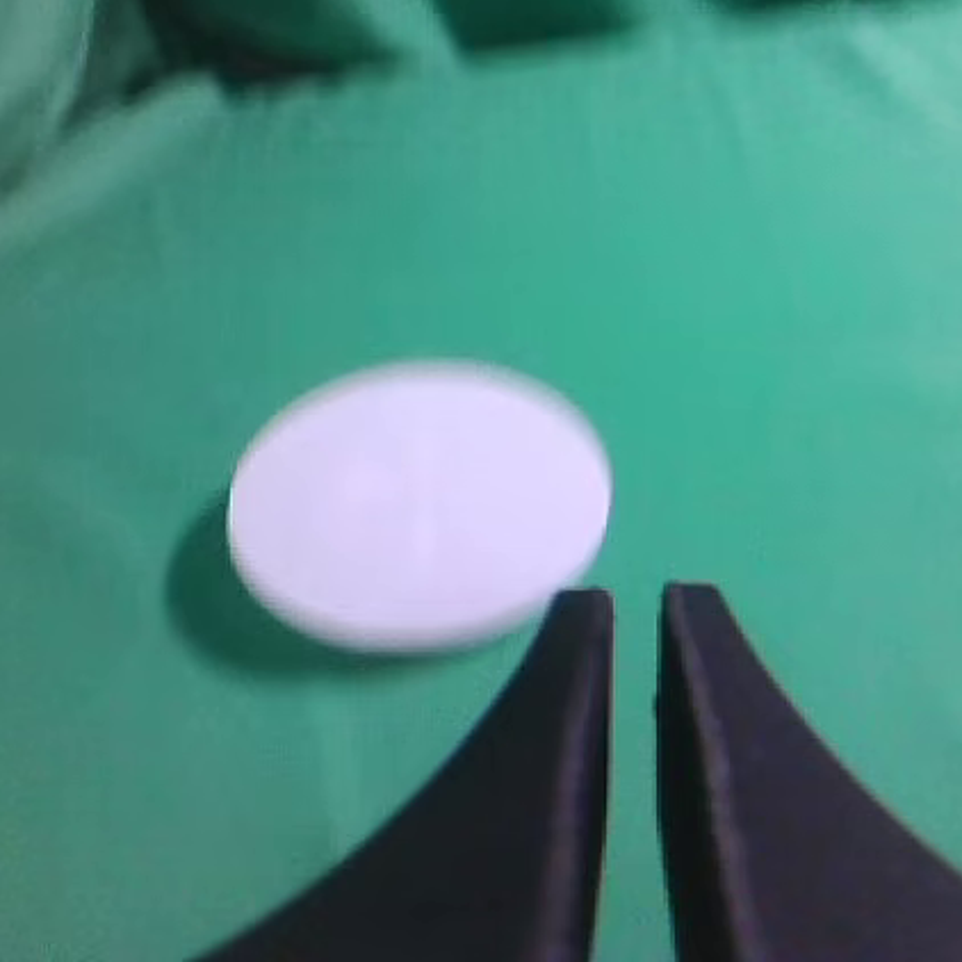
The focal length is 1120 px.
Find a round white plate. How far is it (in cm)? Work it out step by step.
Location: (416, 507)
Endpoints: (229, 506), (607, 506)
Span in pixels = 607 − 229 = 378 px
True span ≈ 11.7 cm
Depth = focal length × true span / span in pixels = 1120 × 11.7 / 378 = 34.7 cm
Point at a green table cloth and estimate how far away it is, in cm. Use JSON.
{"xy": [855, 267], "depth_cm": 45.5}
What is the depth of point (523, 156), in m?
0.576
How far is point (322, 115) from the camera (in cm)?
64.8
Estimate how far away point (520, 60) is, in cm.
68.9
